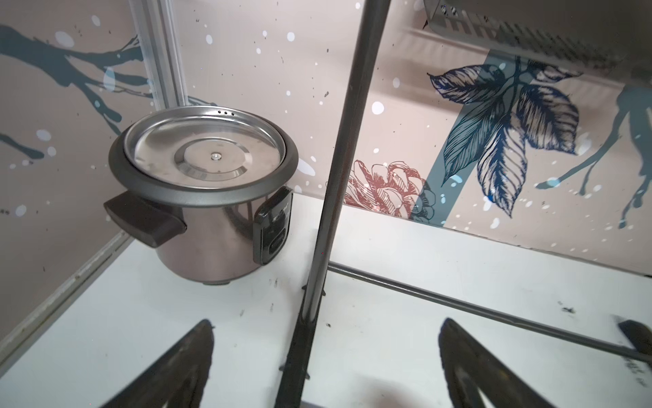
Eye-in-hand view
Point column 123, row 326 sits twenty-eight centimetres from the camera.
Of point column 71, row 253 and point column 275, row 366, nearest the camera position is point column 275, row 366.
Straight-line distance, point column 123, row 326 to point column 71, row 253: sixteen centimetres.
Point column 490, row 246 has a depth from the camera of fifty-two centimetres.
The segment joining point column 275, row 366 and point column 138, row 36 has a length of fifty-one centimetres.
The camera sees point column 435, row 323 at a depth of thirty-six centimetres.
